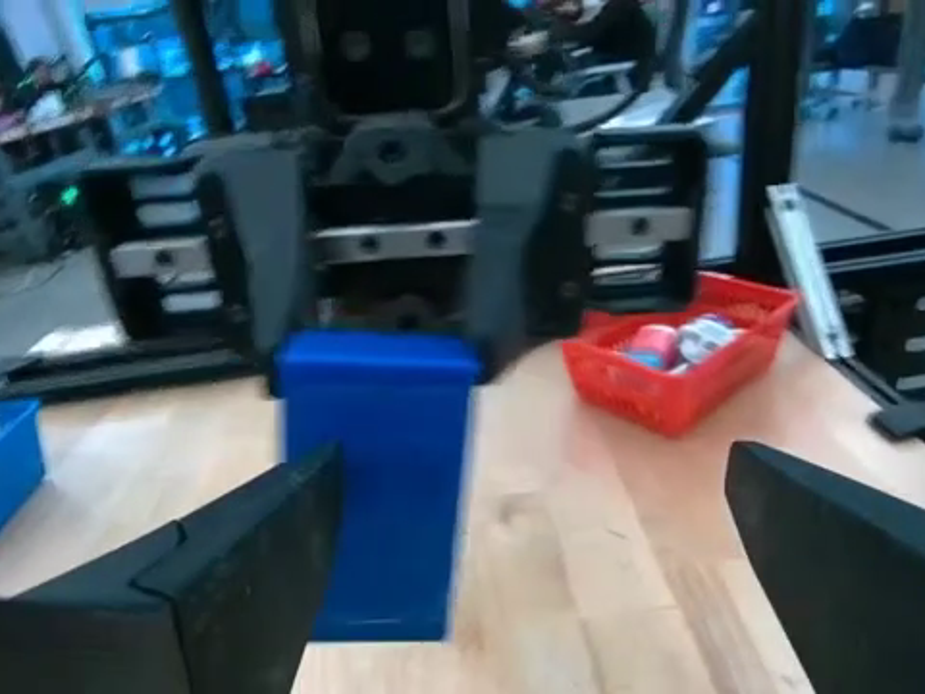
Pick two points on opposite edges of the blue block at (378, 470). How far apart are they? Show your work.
Physical span: about 6.0 cm
Endpoints: (378, 334), (378, 640)
Apparent span = 640 - 334 = 306 px
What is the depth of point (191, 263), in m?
0.183
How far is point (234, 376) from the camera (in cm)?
55.5
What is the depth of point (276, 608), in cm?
7.9
